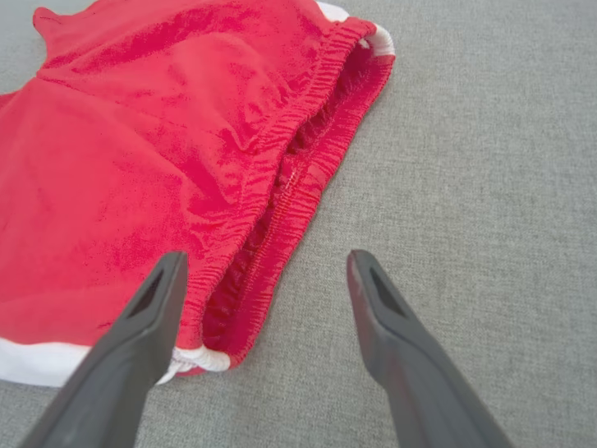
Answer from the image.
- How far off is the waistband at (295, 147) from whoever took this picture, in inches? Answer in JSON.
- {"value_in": 7.7}
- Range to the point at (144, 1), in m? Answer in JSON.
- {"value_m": 0.316}
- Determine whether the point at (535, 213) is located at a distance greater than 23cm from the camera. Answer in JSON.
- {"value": false}
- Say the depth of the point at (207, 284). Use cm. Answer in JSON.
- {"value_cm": 13.6}
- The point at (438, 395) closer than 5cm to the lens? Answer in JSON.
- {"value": false}
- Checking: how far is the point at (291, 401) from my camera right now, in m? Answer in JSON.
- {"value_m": 0.150}
